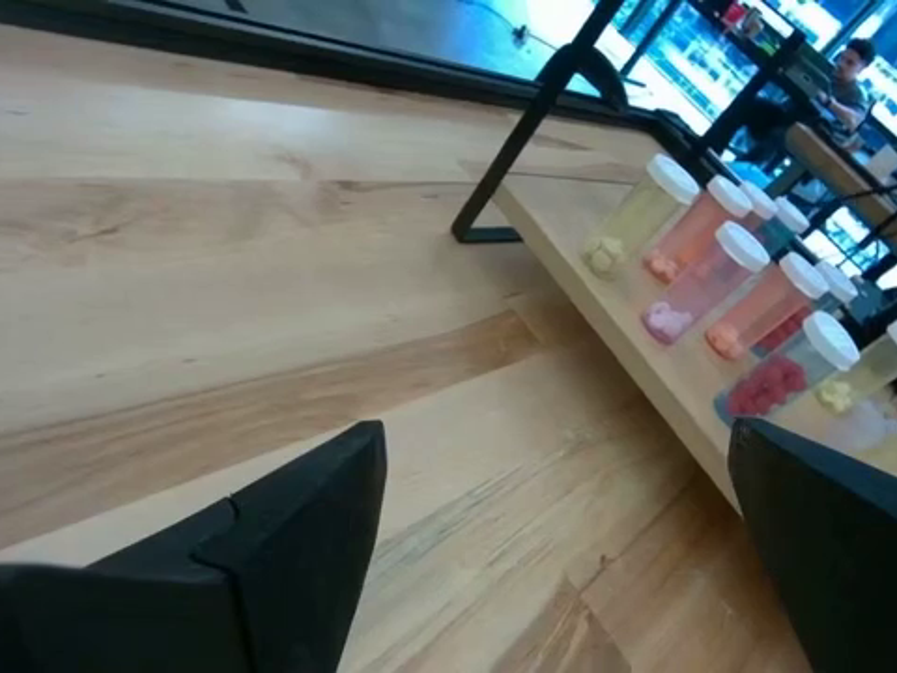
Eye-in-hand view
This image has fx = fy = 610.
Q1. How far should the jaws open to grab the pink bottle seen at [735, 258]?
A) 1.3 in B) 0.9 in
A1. B

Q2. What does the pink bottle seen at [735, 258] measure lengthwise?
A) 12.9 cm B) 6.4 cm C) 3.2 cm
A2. B

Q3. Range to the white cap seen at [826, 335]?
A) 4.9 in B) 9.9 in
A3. B

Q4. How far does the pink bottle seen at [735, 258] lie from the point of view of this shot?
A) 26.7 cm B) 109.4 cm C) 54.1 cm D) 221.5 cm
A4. A

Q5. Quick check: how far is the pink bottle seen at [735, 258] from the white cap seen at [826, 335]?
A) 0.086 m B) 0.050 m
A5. B

